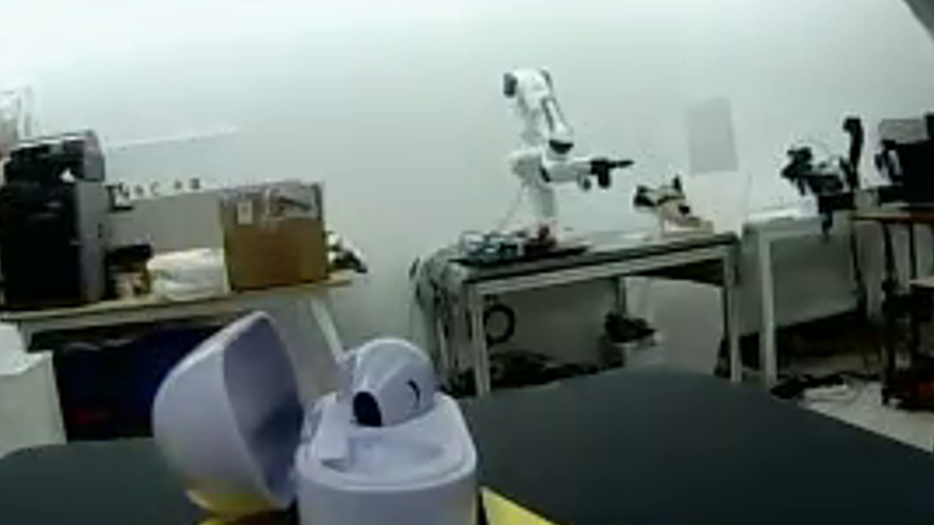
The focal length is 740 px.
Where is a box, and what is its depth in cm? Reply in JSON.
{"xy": [267, 222], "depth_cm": 244.5}
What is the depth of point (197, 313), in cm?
243.4
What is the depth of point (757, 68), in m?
3.179
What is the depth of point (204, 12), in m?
3.064
